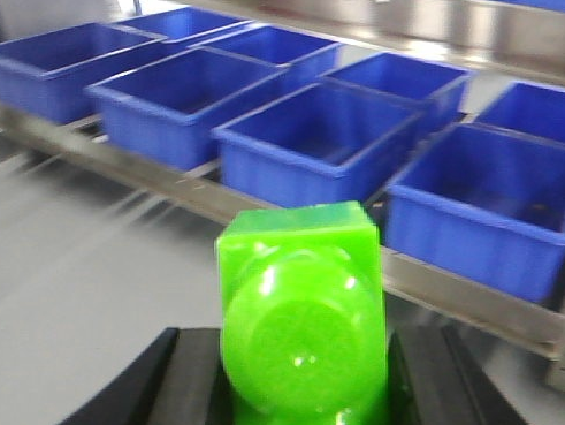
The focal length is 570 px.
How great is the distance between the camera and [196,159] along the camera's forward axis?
148.0cm

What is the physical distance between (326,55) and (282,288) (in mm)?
1962

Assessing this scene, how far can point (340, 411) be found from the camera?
0.339 ft

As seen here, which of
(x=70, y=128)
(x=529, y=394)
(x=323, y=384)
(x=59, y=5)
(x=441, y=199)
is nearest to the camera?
(x=323, y=384)

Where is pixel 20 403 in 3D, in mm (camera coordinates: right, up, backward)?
(-624, -455, -1395)

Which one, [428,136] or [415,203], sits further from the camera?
[428,136]

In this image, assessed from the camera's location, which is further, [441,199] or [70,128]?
[70,128]

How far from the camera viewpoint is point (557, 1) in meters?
0.826

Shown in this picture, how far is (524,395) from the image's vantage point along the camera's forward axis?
1.361 m

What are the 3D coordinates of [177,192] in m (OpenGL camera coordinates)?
(-0.276, 0.051, -1.509)

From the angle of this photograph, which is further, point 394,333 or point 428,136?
point 428,136

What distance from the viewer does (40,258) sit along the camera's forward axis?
1.799 m

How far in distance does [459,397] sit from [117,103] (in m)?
1.515

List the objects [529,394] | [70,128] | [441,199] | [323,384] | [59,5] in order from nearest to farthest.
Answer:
1. [323,384]
2. [441,199]
3. [529,394]
4. [70,128]
5. [59,5]

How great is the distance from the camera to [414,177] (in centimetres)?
125.9

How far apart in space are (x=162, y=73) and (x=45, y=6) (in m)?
0.673

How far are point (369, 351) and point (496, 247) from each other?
3.539ft

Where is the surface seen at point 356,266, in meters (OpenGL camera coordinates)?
(0.014, -0.010, -0.109)

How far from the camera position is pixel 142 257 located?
1.781 metres

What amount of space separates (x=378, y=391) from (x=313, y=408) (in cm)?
1.3

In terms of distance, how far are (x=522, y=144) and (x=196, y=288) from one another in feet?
3.190

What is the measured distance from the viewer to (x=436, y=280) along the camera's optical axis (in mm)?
1214

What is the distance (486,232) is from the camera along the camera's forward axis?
3.585 ft
